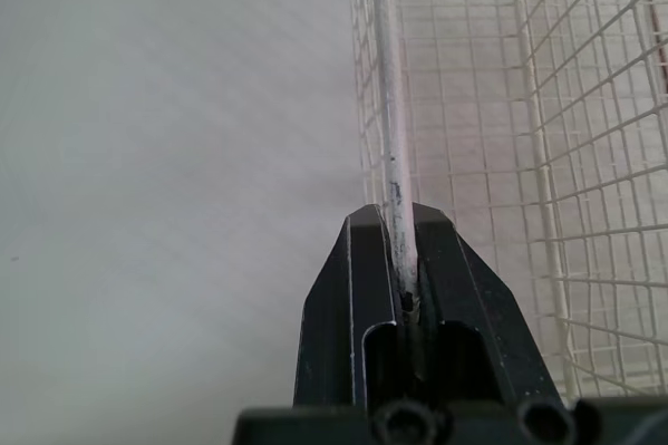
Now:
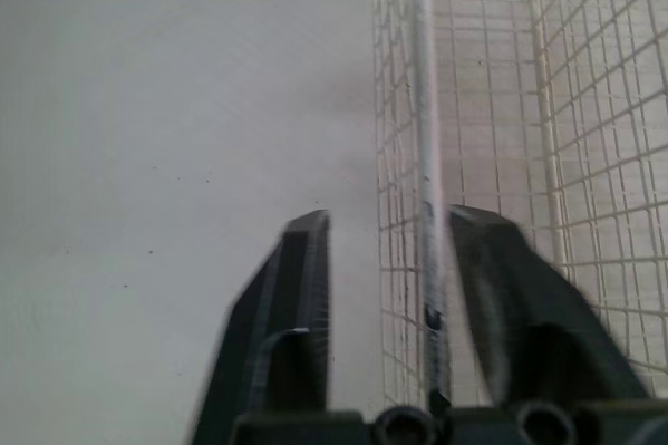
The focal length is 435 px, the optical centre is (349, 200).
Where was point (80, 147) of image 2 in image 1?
out of view
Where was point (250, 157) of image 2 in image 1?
[106, 153]
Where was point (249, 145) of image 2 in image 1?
[105, 140]
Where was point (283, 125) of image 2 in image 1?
[141, 118]
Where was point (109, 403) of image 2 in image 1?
out of view
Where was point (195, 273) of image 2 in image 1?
[49, 275]
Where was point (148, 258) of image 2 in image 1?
[0, 261]
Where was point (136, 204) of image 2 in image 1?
out of view
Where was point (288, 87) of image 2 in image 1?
[146, 78]
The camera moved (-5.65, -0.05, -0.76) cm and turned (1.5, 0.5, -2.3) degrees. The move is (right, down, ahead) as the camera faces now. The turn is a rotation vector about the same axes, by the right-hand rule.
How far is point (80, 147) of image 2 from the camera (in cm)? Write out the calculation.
Same point in image 1: out of view, so can't triangulate
Depth ≈ 17.1 cm
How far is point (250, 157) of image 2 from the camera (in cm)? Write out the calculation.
Same point in image 1: (106, 153)
Lens distortion: small
Corrected for the turn = (106, 153) rotated by (-1.5, -0.5, 2.3) degrees = (104, 154)
Shift in x = 104 − 250 = -146 px
Pixels from centre = 104 − 349 = -245 px
Depth = (focal length × move right − pixels from centre × move ahead) / shift = (435 × (-5.65) − (-245) × (-0.76)) / (-146) = (-2457.75 − 186.2) / (-146) = -2643.95 / (-146) = 18.1 cm
